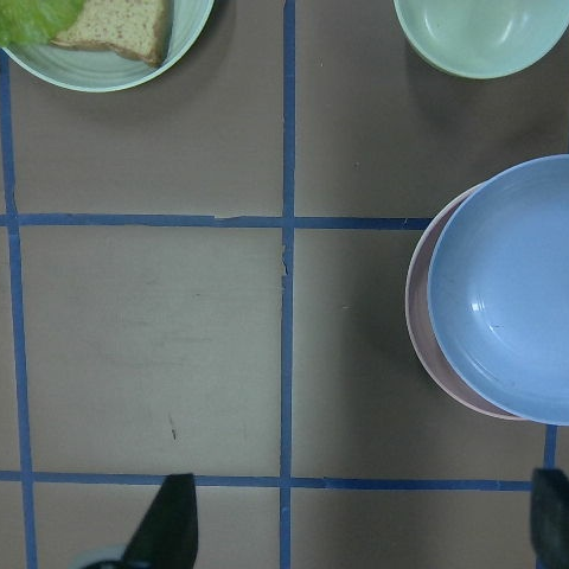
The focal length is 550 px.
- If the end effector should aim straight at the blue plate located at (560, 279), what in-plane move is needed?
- The move is 17 cm to the right and 3 cm up.
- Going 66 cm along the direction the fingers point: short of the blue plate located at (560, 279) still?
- No.
